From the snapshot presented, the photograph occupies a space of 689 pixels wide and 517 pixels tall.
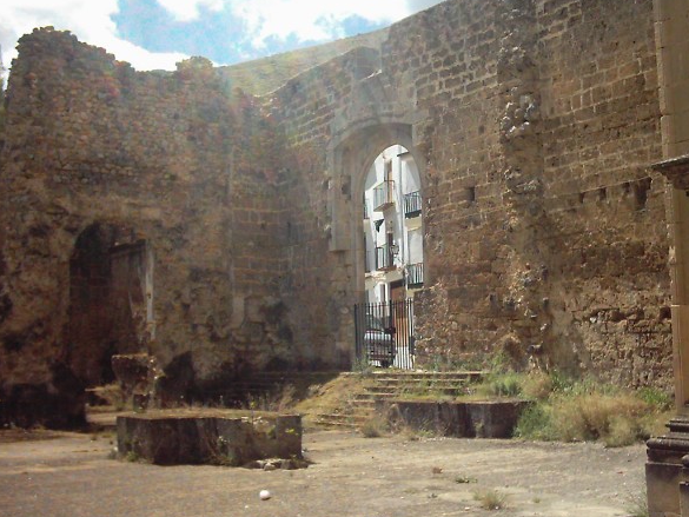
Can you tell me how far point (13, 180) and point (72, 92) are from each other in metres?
1.97

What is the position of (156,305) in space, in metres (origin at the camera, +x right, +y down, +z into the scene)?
(-3.52, 0.88, 16.17)

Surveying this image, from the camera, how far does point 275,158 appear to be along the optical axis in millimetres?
18416

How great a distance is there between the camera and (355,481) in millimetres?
7355

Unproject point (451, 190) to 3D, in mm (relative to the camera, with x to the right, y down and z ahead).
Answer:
(1771, -1129, 14282)

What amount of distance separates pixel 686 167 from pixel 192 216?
13381 mm

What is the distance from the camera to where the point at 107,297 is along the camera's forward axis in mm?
19869

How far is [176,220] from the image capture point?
16578 mm

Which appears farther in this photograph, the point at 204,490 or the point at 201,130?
the point at 201,130

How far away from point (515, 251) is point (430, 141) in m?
2.88

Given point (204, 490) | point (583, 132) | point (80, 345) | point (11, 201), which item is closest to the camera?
point (204, 490)

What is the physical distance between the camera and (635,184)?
11256 mm

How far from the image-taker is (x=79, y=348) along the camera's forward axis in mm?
19645

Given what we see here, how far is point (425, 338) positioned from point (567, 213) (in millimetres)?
3577

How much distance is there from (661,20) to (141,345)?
1332 cm

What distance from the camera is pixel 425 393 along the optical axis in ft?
41.2

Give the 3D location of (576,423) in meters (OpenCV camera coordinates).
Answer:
(2.61, 1.85, 9.66)

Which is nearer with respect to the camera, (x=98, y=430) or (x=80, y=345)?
(x=98, y=430)

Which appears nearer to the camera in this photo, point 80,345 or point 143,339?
point 143,339

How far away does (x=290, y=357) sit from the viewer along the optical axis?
1759 cm

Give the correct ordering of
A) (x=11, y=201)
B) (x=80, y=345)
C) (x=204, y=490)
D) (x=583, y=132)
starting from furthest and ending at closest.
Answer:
(x=80, y=345), (x=11, y=201), (x=583, y=132), (x=204, y=490)

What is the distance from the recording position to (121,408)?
54.8 ft

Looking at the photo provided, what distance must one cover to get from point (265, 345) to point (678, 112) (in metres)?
13.3
